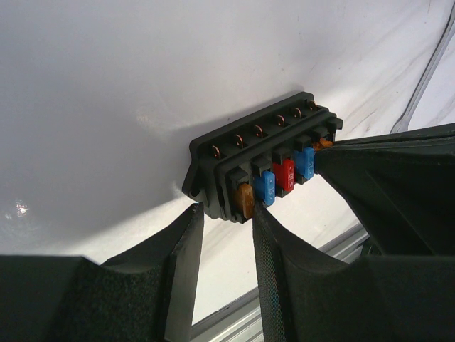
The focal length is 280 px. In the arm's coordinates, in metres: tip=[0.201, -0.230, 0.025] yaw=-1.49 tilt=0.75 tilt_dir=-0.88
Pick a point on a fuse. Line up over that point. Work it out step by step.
Fuse: pixel (264, 183)
Spot straight below the gripper: (213, 203)
Offset right in the image ≈ 0.023 m
Offset up in the image ≈ 0.011 m
Image right, in the arm's axes = (cos(yaw), sin(yaw)) = (cos(-1.49), sin(-1.49)) = (0.081, -0.997)
Image up, in the arm's axes = (-sin(yaw), cos(yaw)) = (0.997, 0.081)
Move = offset right × image right + offset up × image up = 0.023 × (0.081, -0.997) + 0.011 × (0.997, 0.081) = (0.013, -0.022) m
Target = tip + move = (0.201, -0.230) + (0.013, -0.022) = (0.214, -0.252) m
Distance to move = √(0.013² + (-0.022)²) = 0.026 m
Already lined up (within 0.02 m)? 0.026 ≥ 0.02, so no
